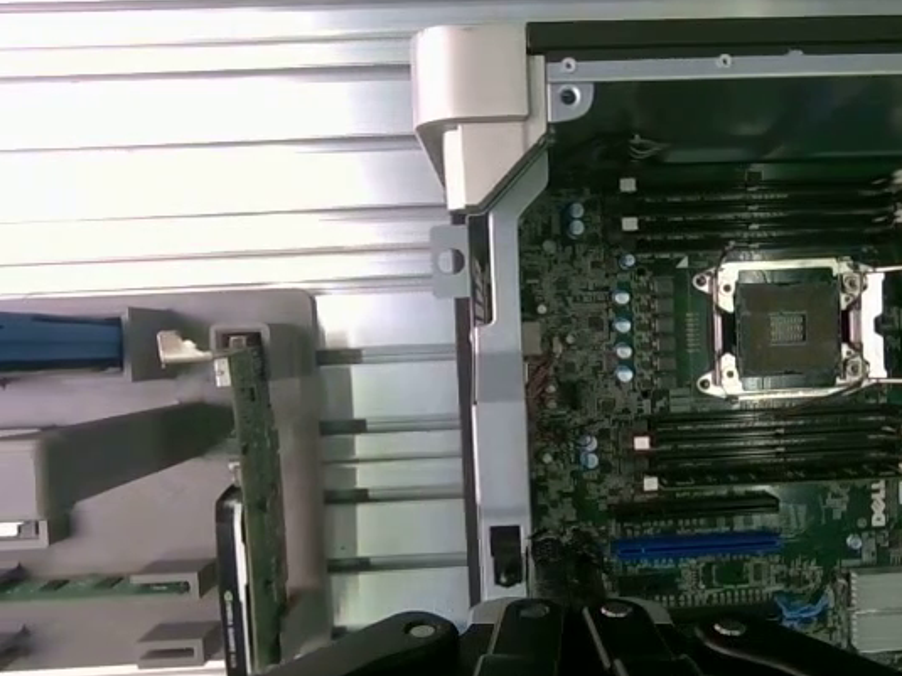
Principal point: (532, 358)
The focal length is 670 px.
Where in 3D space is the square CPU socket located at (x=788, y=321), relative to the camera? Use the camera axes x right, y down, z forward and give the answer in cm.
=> (13.9, -2.0, 36.2)
